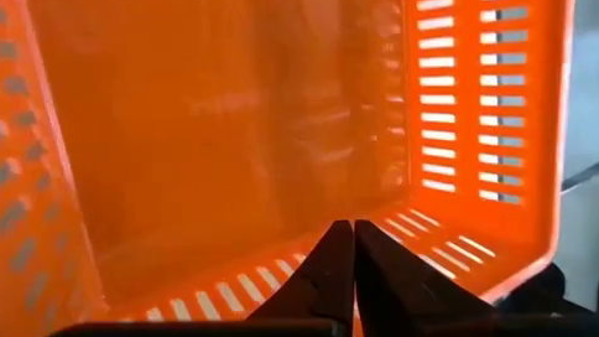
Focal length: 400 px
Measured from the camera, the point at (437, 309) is 6.0 centimeters away.
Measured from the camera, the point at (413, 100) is 24.2 centimeters away.
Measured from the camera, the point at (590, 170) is 187.4 centimeters away.
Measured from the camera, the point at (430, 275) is 7.2 centimeters away.
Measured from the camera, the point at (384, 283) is 7.3 centimeters away.
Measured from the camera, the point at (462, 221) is 23.1 centimeters away.
